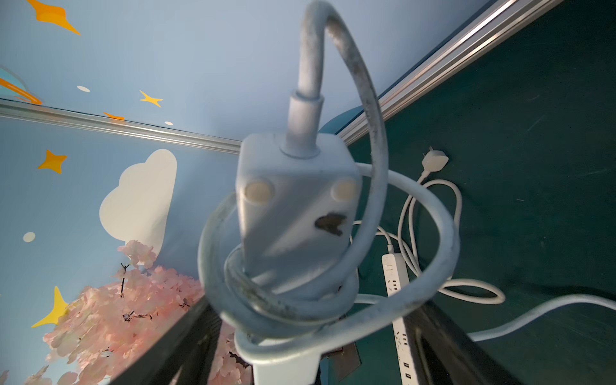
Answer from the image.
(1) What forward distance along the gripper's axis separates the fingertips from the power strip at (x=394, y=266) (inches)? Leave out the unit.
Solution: 9.8
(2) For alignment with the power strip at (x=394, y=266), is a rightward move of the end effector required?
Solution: yes
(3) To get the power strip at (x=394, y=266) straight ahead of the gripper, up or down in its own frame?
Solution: down
